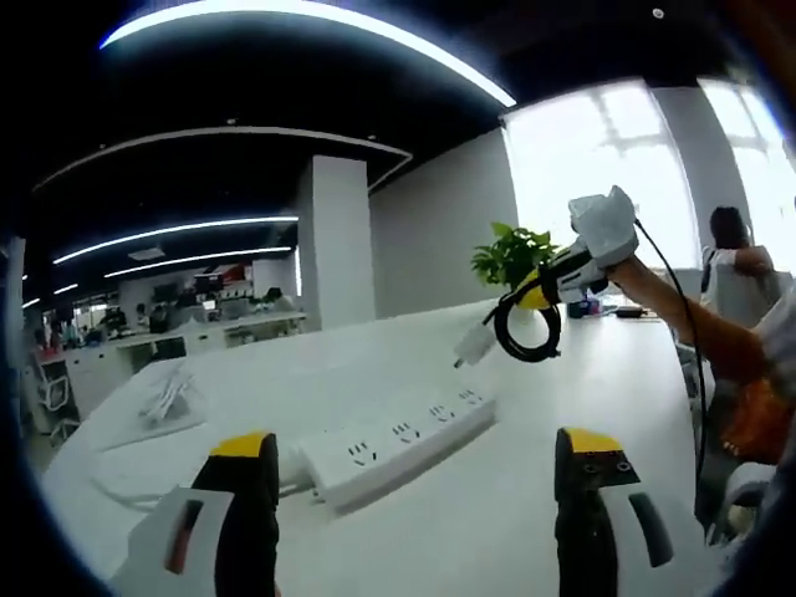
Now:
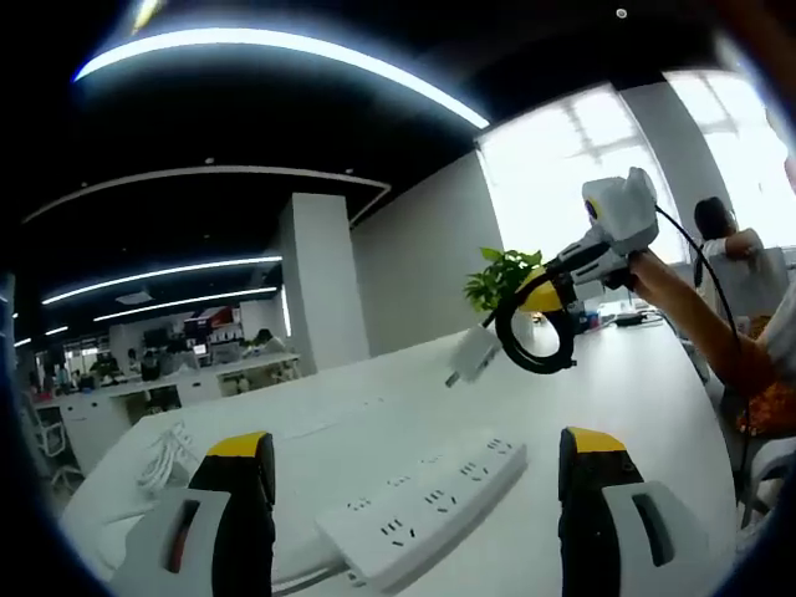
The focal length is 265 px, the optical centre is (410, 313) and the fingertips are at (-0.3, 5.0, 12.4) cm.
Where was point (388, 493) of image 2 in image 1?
[361, 421]
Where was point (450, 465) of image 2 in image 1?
[421, 405]
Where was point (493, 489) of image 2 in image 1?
[457, 432]
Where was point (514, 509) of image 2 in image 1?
[474, 455]
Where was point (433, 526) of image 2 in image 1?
[393, 453]
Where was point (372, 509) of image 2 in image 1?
[344, 433]
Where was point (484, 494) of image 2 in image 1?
[447, 433]
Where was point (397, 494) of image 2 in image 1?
[368, 422]
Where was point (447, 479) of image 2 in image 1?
[415, 416]
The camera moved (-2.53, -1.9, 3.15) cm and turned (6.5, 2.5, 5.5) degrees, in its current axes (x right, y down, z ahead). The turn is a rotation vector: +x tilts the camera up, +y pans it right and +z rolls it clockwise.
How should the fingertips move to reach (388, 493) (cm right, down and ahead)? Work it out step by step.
Match in image 1: (361, 421)
Lens distortion: too large to triangulate
Estimated depth ≈ 18.3 cm
Right of the camera ≈ -1.8 cm
Down from the camera ≈ 15.0 cm
Offset = (right, down, depth) − fingertips = (-1.8, 15.0, 18.3) − (-0.3, 5.0, 12.4) = (-1.5, 10.0, 5.9) cm
If I closed now, would that point be between the fingertips? no
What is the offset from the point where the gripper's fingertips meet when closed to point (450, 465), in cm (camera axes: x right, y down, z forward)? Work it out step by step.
Match in image 1: (421, 405)
Lens distortion: too large to triangulate
Estimated depth ≈ 20.7 cm
Right of the camera ≈ 3.6 cm
Down from the camera ≈ 13.6 cm
Offset = (right, down, depth) − fingertips = (3.6, 13.6, 20.7) − (-0.3, 5.0, 12.4) = (3.9, 8.6, 8.3) cm
If I closed now, would that point be between the fingertips? no
